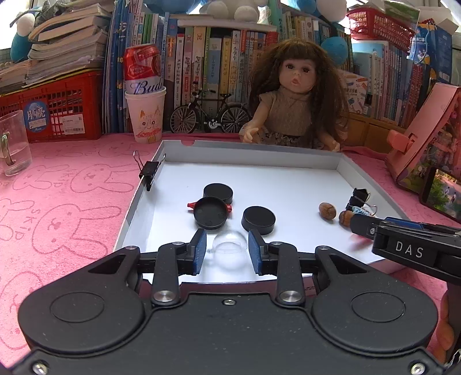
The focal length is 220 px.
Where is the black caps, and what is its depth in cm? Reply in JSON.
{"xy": [258, 220], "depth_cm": 20.7}
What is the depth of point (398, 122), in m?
0.498
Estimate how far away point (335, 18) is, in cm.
39.5
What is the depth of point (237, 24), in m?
0.360
